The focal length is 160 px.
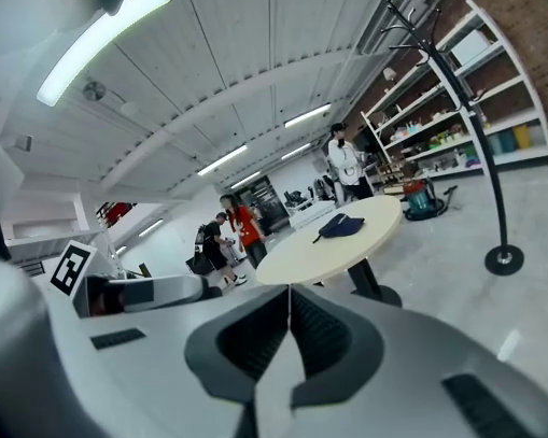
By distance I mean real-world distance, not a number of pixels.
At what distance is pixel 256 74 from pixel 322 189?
12.290ft

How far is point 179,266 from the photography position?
16.496 ft

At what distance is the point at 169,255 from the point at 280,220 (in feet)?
12.919

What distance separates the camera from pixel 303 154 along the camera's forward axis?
5480 mm

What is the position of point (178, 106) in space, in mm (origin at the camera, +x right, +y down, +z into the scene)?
(-1339, -1487, 1764)

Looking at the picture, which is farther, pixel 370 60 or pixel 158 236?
pixel 158 236

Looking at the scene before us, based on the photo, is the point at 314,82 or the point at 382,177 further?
the point at 382,177

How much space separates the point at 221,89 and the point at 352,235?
2.507 metres

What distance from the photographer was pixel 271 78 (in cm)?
190.2

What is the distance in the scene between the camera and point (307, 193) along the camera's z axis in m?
5.443

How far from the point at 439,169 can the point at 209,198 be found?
592.0cm

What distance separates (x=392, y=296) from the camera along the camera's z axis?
98.0 centimetres

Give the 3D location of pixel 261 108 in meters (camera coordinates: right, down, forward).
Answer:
(-0.294, -2.166, 2.788)

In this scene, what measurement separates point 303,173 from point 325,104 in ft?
8.596

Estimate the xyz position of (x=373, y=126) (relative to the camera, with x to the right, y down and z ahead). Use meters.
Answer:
(2.263, -2.122, 2.989)

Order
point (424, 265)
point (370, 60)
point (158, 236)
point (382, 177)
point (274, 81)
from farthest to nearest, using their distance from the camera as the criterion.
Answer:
point (158, 236) > point (382, 177) > point (370, 60) > point (274, 81) > point (424, 265)

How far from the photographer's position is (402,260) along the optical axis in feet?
4.120

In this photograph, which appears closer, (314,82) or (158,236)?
(314,82)

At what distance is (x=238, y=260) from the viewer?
5368mm

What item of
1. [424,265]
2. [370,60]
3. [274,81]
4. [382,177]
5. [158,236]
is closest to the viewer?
[424,265]

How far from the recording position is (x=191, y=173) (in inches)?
157.83

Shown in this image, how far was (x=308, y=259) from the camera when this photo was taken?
0.748 meters

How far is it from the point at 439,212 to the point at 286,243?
1838mm
